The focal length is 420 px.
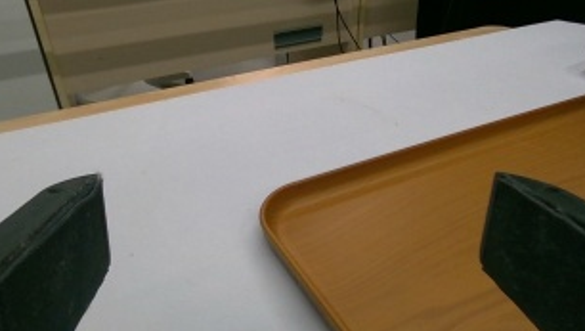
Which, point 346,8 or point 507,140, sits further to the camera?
point 346,8

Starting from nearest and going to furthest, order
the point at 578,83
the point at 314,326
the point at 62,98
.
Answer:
the point at 314,326, the point at 578,83, the point at 62,98

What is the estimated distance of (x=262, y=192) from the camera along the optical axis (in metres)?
0.269

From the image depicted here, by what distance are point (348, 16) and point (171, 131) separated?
142.3 centimetres

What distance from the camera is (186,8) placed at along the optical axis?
4.380 ft

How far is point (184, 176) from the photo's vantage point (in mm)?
287

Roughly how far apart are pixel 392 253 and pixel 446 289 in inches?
1.20

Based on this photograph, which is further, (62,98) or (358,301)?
(62,98)

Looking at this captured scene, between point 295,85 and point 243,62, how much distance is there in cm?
113.8

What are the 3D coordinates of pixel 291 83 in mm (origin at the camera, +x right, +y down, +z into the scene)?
(-2, -89, 452)

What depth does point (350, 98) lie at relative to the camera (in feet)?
1.340

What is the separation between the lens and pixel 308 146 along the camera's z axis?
323 millimetres

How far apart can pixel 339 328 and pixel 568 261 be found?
0.343ft

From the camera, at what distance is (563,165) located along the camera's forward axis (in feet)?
0.946

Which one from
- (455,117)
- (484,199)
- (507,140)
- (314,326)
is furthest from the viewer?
(455,117)

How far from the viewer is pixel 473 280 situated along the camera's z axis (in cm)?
20.0

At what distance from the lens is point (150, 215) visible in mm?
247

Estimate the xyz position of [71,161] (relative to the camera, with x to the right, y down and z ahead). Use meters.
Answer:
(-0.173, -0.003, 0.307)

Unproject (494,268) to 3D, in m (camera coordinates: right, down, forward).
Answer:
(0.046, 0.024, 0.100)

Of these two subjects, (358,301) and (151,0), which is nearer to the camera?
(358,301)

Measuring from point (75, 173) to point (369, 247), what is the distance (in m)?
0.216

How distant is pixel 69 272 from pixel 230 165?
228 millimetres

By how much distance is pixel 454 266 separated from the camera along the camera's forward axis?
0.209 meters
